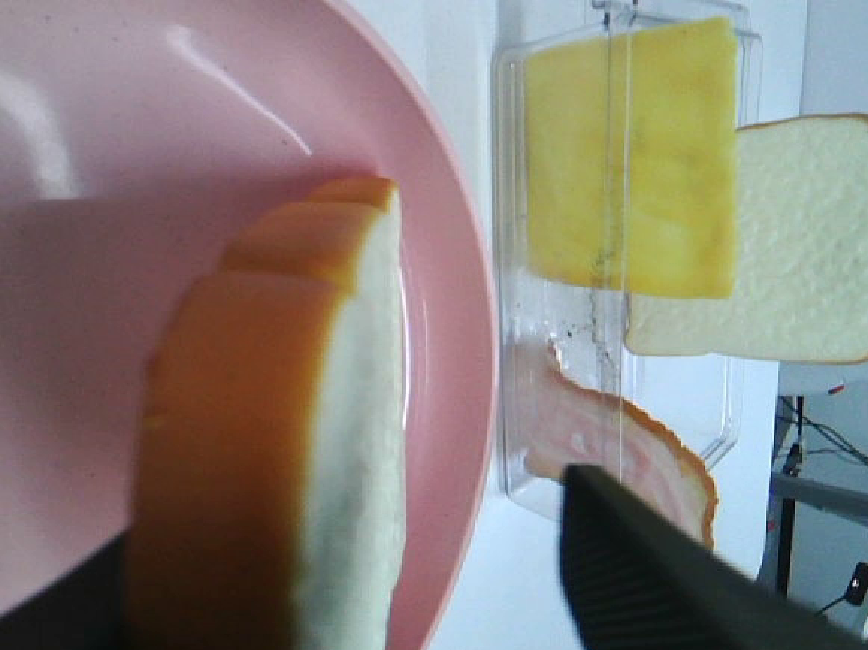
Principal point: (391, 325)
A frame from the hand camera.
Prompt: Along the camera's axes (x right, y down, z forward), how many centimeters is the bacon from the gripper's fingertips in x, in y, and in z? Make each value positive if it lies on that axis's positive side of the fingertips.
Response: (6.7, 0.4, 14.8)

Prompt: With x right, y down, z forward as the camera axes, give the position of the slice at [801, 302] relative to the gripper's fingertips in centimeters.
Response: (17.0, -4.1, 18.8)

